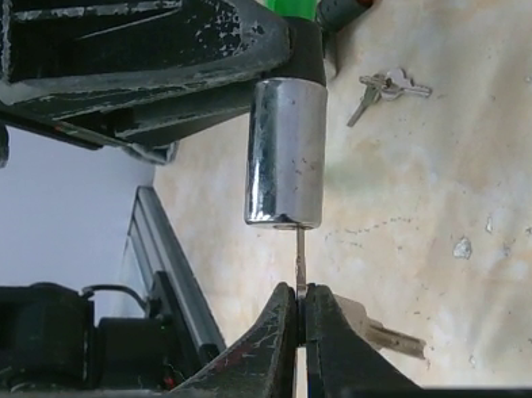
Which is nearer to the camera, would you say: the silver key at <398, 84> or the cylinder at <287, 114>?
The cylinder is in front.
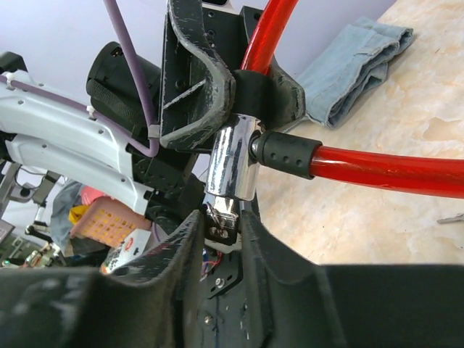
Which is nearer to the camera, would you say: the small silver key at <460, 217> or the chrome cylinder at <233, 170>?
The chrome cylinder is in front.
